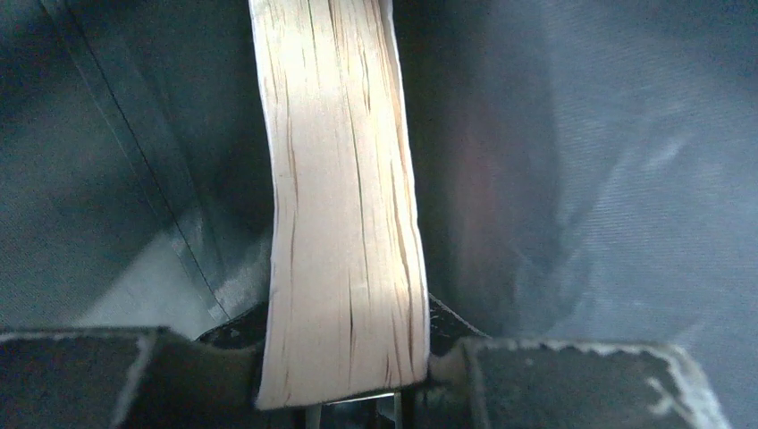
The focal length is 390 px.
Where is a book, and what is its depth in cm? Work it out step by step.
Position in the image: (349, 304)
Edge pixels: (276, 204), (415, 202)
Size in the image = √((415 - 276)² + (204 - 202)²) = 139 px
Physical size ≈ 2.9 cm
Depth = focal length × physical size / size in the image = 390 × 2.9 / 139 = 8.1 cm
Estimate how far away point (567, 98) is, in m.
0.15
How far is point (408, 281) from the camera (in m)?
0.08
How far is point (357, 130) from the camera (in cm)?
8.5
